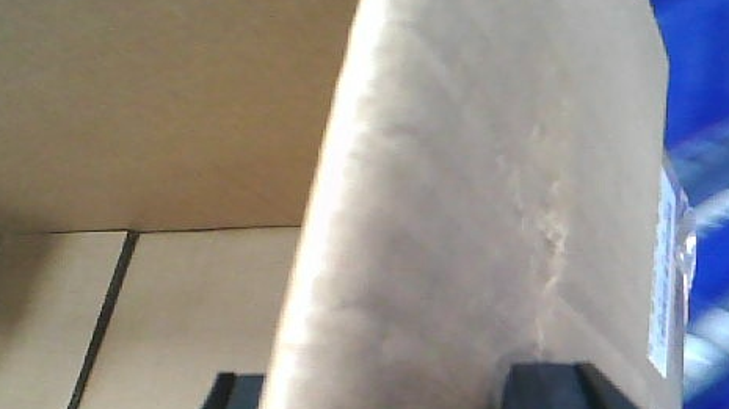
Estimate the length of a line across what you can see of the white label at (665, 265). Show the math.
True size ≈ 5.4 cm
Edges: (659, 371), (670, 181)
Apparent size = √((670 − 659)² + (371 − 181)²) = 190 px
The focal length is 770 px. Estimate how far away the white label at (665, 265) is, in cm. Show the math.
Depth = focal length × true size ÷ apparent size = 770 × 5.4 ÷ 190 = 21.9 cm
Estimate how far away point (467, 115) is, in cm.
10.5
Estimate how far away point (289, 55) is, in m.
0.272
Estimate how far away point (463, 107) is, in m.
0.104
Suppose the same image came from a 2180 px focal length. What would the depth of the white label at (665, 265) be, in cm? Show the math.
Depth = focal length × true size ÷ apparent size = 2180 × 5.4 ÷ 190 = 62.0 cm
